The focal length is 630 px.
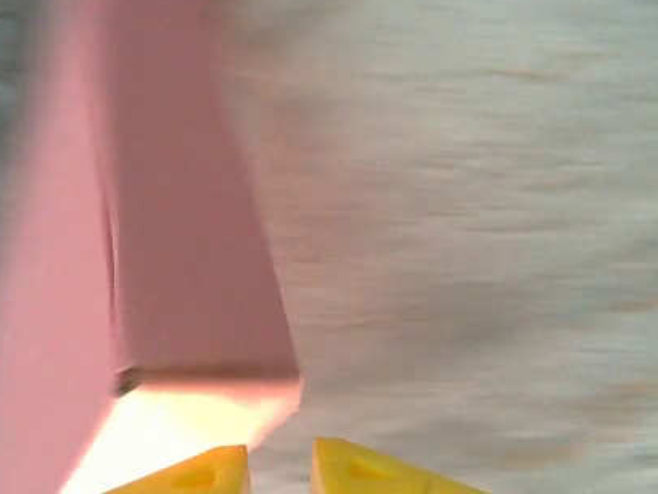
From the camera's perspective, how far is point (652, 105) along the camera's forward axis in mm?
111

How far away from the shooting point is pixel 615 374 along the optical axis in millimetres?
129

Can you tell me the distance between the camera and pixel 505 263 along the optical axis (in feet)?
0.45

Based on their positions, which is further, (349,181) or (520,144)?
(349,181)

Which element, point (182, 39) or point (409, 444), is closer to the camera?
point (182, 39)

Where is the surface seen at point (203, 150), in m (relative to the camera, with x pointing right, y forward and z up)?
(-0.025, 0.123, 0.019)

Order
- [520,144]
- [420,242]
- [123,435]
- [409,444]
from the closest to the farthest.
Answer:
[123,435] → [520,144] → [420,242] → [409,444]

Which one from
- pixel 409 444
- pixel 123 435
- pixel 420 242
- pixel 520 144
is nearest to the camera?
pixel 123 435

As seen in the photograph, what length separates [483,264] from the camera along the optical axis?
14.0cm

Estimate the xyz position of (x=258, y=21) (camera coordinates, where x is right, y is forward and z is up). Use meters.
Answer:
(-0.018, 0.159, 0.058)

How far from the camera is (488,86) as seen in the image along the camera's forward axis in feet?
0.42

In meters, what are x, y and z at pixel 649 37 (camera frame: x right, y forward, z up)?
(0.053, 0.108, 0.035)

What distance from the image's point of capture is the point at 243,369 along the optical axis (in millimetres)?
100

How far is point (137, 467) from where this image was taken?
113mm

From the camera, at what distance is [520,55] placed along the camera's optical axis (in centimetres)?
12.2

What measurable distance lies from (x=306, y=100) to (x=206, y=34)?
29 millimetres

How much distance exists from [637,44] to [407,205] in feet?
0.19

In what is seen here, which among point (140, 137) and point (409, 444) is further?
point (409, 444)

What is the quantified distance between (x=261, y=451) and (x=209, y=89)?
131mm

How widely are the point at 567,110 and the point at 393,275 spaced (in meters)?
0.06

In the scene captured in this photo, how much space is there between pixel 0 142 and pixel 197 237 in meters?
0.21

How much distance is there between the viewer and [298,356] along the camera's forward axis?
0.19m

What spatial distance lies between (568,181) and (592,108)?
1.4cm
